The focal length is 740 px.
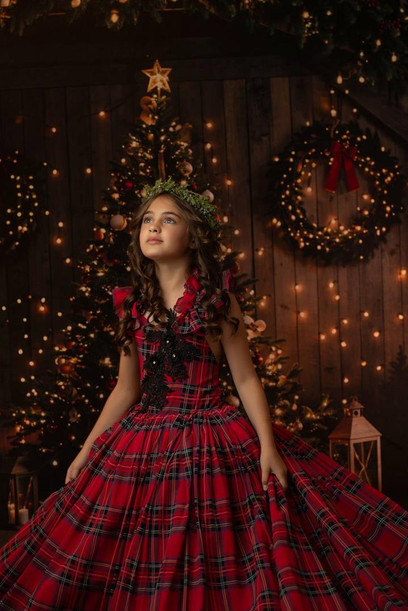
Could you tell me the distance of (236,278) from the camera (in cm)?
438

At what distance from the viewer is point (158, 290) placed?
2735mm

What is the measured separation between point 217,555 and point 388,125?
3.32 meters

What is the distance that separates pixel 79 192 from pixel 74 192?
29 mm

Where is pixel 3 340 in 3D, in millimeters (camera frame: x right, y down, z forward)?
(-1287, 226, 4729)

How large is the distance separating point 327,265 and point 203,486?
2.81m

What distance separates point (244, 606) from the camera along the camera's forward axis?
7.10 feet

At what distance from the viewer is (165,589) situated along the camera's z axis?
2130mm

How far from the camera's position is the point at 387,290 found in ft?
16.0

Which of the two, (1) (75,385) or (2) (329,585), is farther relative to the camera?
(1) (75,385)

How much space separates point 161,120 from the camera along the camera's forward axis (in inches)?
158

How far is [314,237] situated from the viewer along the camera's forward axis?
15.4 feet

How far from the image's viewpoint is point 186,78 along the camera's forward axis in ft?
15.7

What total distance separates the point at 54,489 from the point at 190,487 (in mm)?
2429

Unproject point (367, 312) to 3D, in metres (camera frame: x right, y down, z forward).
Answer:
(1.05, 0.05, 4.85)

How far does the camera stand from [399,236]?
485 centimetres

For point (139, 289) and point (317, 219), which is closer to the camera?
point (139, 289)

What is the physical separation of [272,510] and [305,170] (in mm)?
2941

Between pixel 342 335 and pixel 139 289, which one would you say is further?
pixel 342 335

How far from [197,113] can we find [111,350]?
174cm

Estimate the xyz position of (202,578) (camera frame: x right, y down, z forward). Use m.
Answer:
(0.00, 0.79, 2.15)

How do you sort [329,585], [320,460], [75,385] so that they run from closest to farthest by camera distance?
[329,585] → [320,460] → [75,385]

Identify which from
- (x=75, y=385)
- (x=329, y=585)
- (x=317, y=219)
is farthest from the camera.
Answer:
(x=317, y=219)
